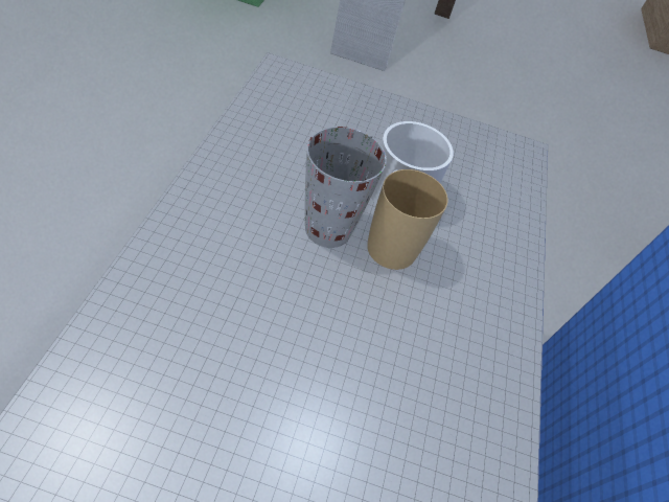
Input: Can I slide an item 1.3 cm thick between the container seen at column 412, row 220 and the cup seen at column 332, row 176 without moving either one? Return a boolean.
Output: false
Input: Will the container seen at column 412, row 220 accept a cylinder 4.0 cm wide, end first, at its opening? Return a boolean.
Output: true
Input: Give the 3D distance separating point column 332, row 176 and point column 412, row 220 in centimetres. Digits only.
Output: 14.0
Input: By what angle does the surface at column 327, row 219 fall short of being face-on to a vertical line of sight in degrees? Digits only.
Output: 83
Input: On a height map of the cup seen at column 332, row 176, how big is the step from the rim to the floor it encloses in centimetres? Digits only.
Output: 13.6
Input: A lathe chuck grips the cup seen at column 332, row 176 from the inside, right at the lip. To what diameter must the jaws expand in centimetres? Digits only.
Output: 9.1
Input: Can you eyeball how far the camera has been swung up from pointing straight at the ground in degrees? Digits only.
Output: 39
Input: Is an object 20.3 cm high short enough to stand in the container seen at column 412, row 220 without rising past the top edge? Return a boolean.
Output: false
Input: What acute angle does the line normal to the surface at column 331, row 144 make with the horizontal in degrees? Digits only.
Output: 5
